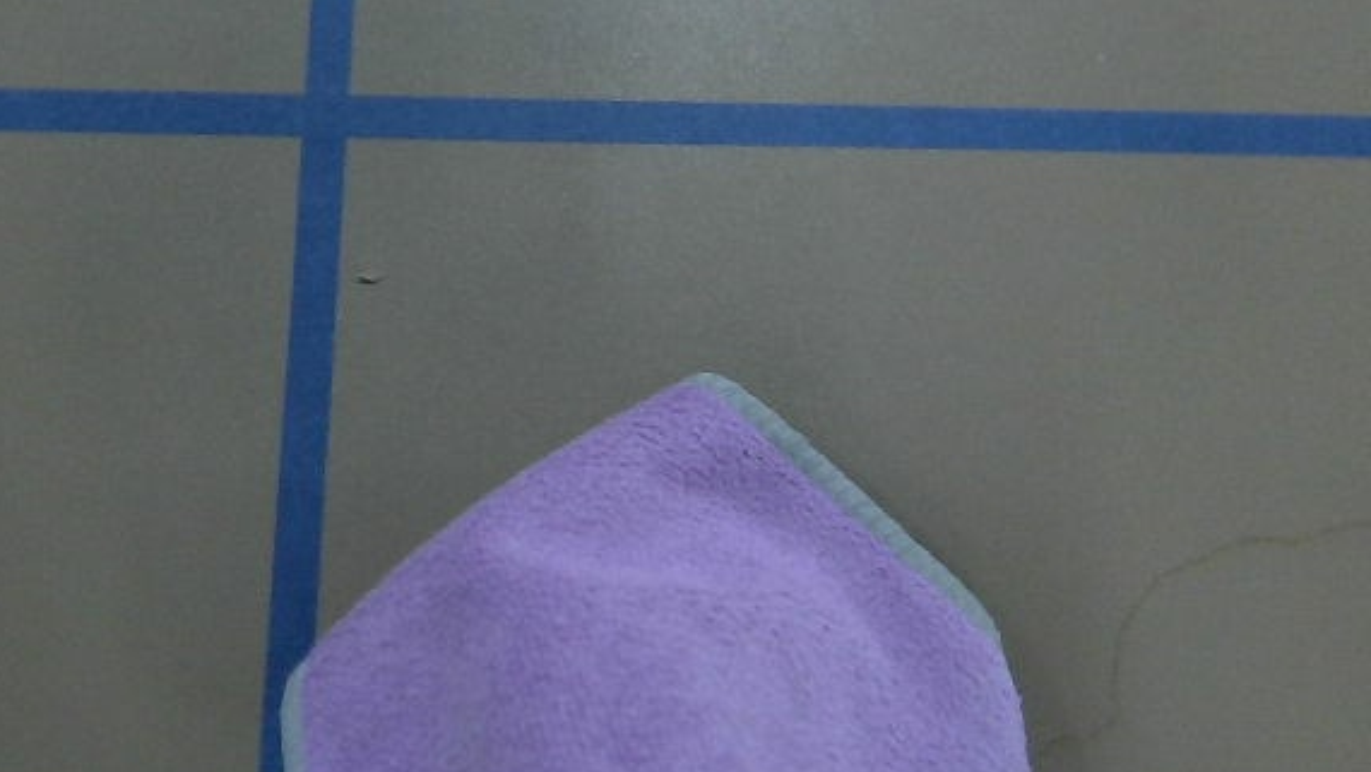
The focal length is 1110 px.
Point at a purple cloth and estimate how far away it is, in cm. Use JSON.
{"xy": [653, 713], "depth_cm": 17.5}
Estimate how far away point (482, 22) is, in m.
0.256
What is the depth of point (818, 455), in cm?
23.0
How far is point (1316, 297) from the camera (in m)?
0.250
